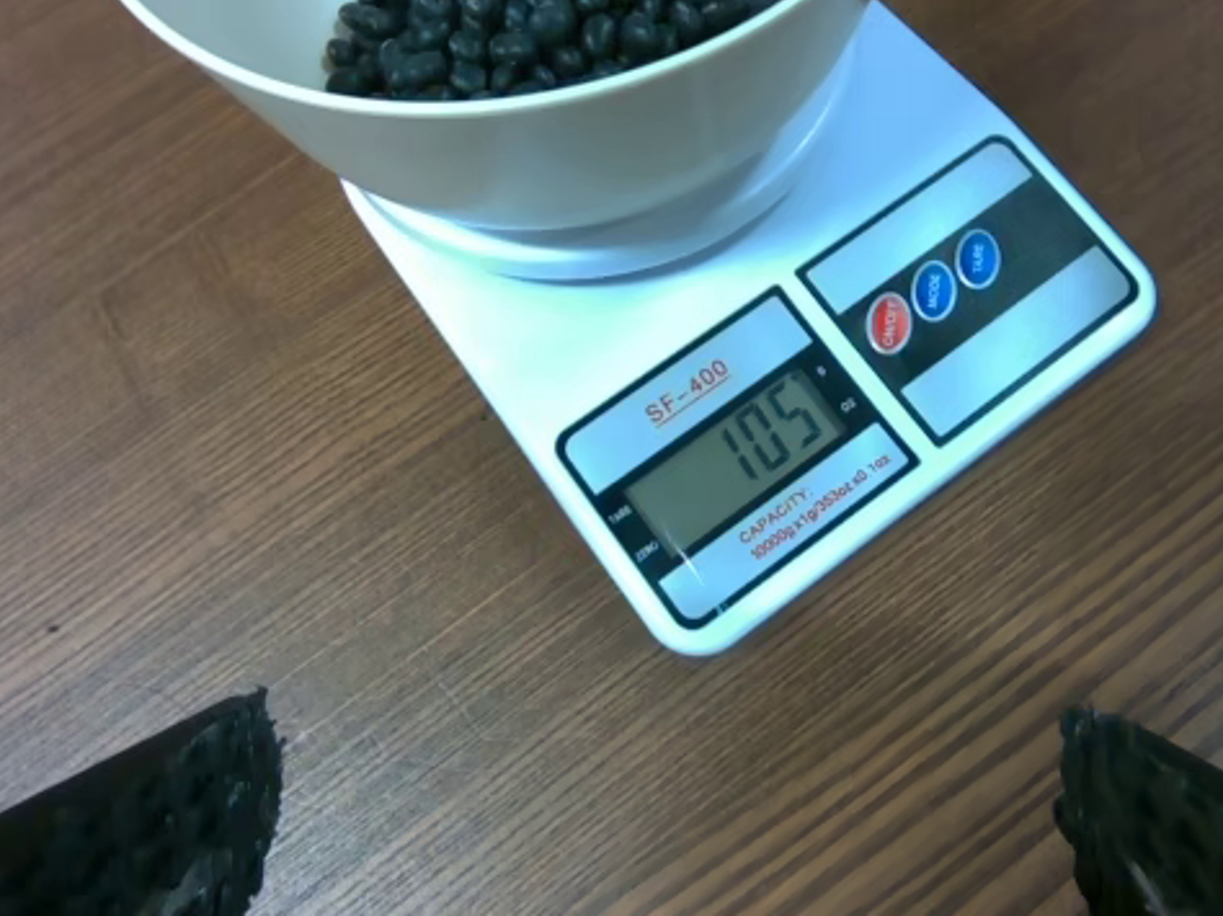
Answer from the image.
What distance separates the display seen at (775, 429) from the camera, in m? About 0.198 m.
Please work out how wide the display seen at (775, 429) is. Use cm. Best guess: 2.1 cm.
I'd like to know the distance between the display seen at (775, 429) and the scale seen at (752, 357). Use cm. Roughly 1.9 cm.
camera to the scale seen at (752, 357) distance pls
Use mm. Depth: 202 mm.
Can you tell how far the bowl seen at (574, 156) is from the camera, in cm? Depth: 14.5 cm.
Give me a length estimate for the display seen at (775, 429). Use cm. Roughly 5.0 cm.
